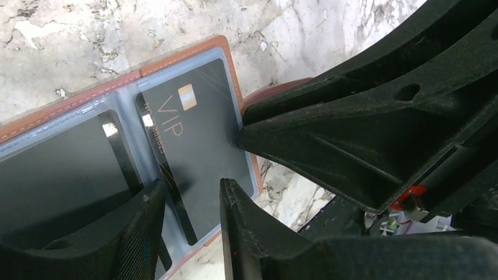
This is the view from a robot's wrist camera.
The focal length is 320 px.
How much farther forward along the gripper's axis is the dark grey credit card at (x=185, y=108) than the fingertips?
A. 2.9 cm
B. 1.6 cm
A
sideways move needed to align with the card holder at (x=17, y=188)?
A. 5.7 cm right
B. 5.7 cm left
B
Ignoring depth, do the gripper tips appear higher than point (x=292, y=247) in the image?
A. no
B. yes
B
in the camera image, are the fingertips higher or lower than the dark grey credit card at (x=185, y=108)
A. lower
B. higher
A
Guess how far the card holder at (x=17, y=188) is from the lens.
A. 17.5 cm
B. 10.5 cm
B
